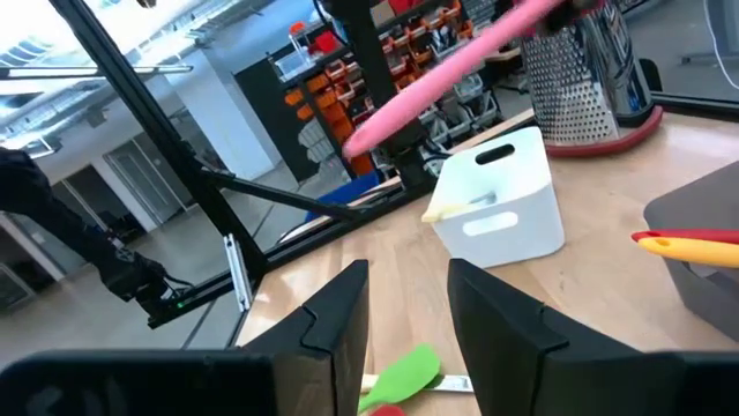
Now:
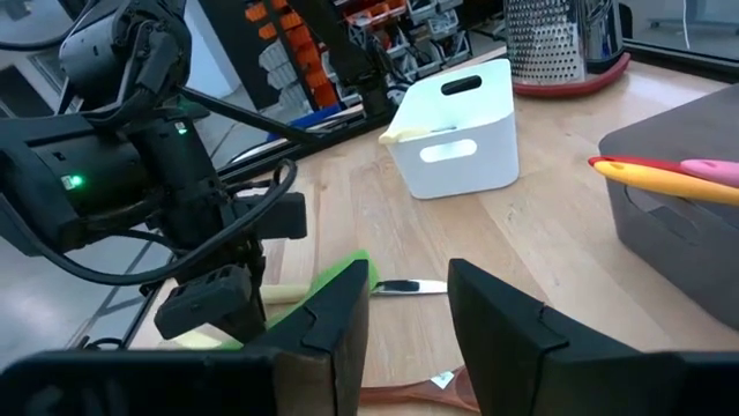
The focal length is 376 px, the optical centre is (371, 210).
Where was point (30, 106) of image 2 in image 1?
[103, 200]
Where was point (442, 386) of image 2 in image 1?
out of view
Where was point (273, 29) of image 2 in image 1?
[309, 109]
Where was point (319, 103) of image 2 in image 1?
[356, 172]
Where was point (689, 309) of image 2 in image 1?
out of view
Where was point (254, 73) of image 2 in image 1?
[294, 150]
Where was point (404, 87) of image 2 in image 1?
[439, 156]
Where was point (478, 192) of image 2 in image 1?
[525, 260]
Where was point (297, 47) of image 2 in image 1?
[332, 123]
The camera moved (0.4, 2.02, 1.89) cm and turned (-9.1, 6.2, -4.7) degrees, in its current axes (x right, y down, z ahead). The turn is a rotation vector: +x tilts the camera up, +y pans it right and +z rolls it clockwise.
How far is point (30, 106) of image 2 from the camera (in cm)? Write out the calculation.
Match in image 1: (103, 200)
Lens distortion: small
Without the rotation = (103, 200) rotated by (9.1, -6.2, 4.7) degrees = (33, 109)
Parallax in x = 33 − 30 = 3 px, too small to triangulate
Depth by eye ≈ 414.1 cm
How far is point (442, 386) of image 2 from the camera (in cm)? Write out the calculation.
Match in image 1: out of view, so can't triangulate
Depth by eye ≈ 25.0 cm
